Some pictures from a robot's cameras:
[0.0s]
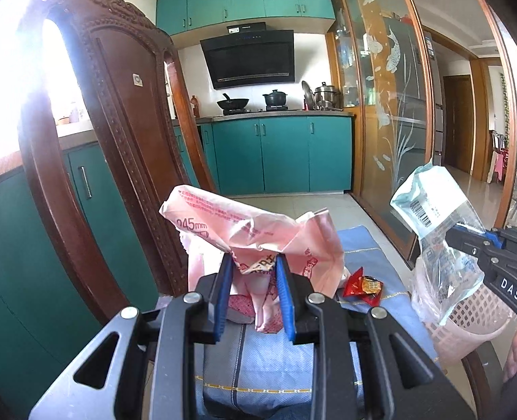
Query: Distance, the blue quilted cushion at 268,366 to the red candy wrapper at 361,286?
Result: roughly 20.7 cm
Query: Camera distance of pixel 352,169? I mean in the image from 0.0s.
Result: roughly 183.0 cm
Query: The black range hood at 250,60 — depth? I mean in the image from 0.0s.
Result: roughly 168.7 cm
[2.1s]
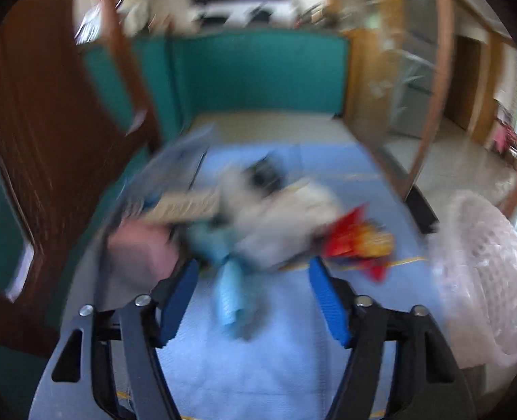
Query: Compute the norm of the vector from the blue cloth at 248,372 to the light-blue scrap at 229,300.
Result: roughly 6.8 cm
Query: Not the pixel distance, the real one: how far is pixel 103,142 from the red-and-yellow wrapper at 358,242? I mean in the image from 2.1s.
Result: roughly 32.5 cm
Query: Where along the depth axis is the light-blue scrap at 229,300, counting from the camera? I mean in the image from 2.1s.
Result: roughly 16.4 cm
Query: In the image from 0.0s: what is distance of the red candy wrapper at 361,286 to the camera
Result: roughly 32.0 cm
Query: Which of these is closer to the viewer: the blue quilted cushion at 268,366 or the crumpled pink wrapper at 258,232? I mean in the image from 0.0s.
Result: the crumpled pink wrapper
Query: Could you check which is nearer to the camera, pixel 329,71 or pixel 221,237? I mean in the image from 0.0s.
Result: pixel 221,237
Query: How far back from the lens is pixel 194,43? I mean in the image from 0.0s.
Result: roughly 171.0 cm
